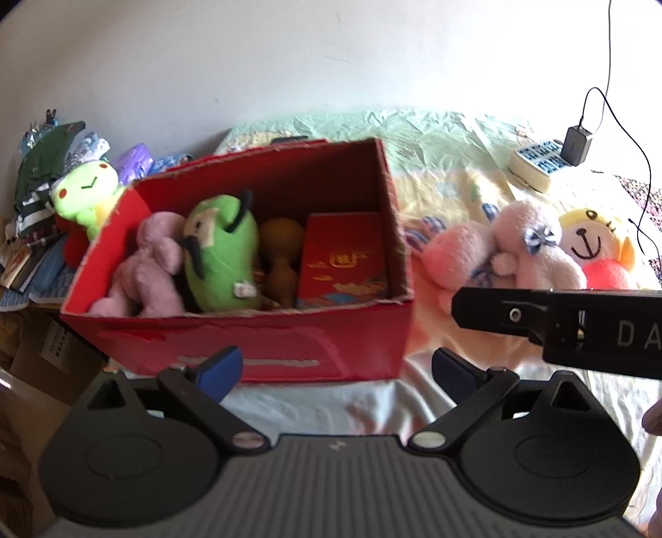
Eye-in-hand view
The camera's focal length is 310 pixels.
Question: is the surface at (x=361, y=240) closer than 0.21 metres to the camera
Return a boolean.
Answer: False

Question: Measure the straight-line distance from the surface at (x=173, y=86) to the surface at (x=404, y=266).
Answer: 0.693 metres.

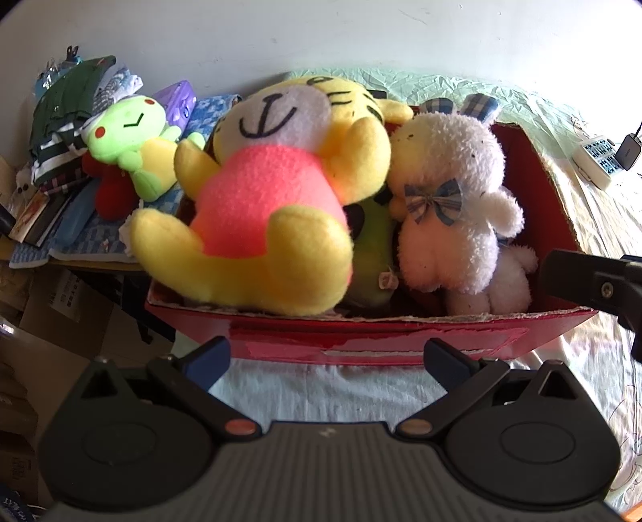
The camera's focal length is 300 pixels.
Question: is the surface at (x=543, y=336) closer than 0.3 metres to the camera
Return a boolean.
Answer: True

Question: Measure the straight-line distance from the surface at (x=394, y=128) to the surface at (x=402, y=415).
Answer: 0.225 metres.

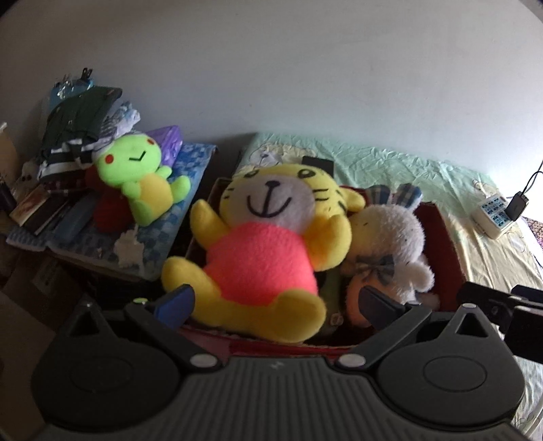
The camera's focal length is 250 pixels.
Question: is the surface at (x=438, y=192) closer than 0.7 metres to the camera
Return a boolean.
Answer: True

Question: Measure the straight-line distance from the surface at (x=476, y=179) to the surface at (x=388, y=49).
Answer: 0.442 metres.

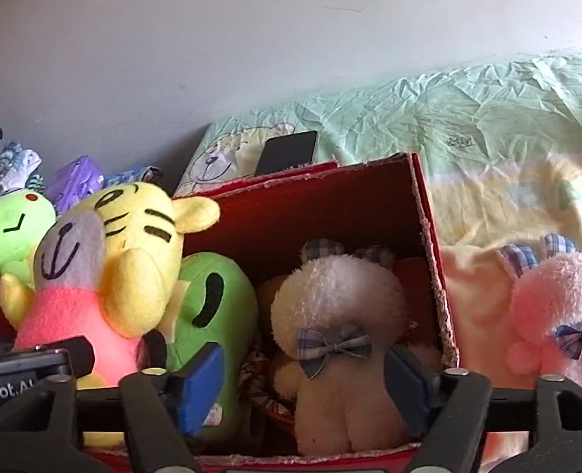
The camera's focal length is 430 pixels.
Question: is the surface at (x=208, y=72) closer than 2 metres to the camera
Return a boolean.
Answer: True

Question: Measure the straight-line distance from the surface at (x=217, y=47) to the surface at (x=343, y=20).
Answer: 0.193 metres.

